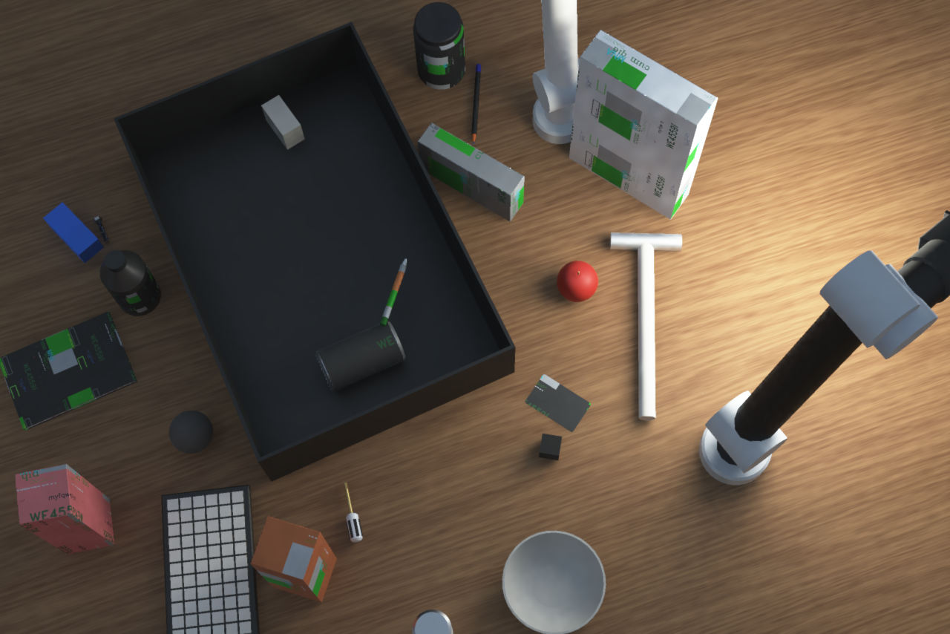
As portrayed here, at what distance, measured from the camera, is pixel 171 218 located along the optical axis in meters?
2.183

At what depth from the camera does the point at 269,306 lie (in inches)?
83.83

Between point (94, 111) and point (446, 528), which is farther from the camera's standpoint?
point (94, 111)

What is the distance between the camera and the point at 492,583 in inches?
77.97

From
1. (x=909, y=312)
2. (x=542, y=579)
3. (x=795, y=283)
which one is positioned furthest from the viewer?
(x=795, y=283)

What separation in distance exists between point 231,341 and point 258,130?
0.364m

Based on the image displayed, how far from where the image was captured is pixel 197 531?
6.550 feet

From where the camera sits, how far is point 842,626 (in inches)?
76.82

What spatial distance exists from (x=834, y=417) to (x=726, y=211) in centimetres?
36.6

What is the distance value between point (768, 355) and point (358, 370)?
2.047 feet

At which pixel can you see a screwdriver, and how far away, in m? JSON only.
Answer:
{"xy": [352, 521], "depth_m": 1.996}

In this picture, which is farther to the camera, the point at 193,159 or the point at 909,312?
the point at 193,159

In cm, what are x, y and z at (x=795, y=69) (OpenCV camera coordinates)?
(52.9, -40.8, 226.0)

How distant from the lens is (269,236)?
7.119 feet

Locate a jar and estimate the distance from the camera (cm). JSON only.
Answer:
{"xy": [439, 45], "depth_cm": 212.9}

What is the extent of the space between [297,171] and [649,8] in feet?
2.134

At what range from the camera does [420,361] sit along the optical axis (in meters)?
2.095

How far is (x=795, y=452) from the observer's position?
2039 millimetres

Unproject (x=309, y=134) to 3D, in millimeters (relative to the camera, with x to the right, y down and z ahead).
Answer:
(-269, -298, 2231)
